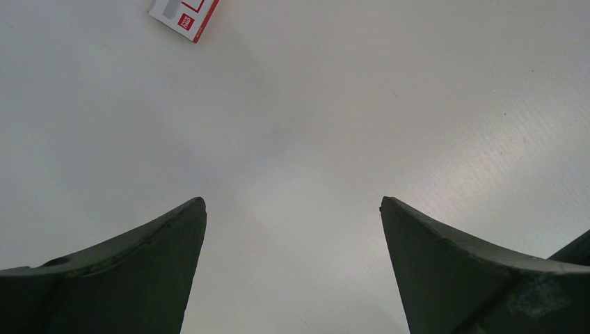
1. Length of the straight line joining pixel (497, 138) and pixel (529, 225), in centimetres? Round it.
It's about 8 cm.
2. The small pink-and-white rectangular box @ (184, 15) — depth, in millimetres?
Approximately 229 mm.
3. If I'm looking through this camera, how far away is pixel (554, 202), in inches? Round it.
10 in.
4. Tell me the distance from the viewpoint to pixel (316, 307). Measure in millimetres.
Close to 269 mm.
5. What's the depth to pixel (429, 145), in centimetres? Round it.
Close to 24 cm.
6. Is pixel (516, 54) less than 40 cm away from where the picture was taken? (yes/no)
Yes.
